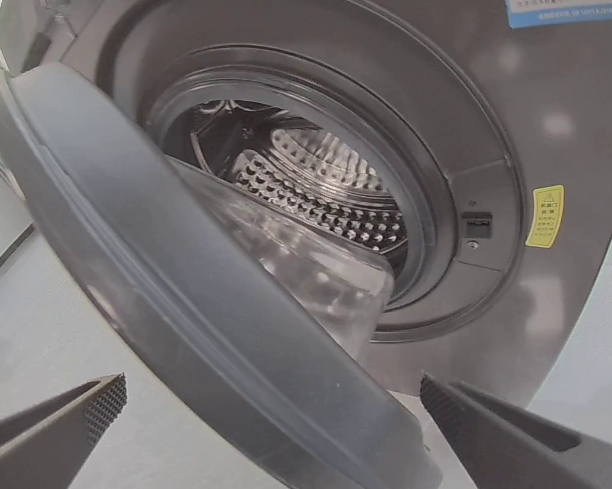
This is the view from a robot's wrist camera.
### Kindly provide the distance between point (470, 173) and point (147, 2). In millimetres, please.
~240mm

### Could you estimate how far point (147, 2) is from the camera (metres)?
~0.158m

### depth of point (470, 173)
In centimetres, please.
~18.6cm

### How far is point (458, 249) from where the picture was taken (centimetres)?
~24.2cm

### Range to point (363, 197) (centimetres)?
~56.3cm

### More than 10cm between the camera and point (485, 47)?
yes

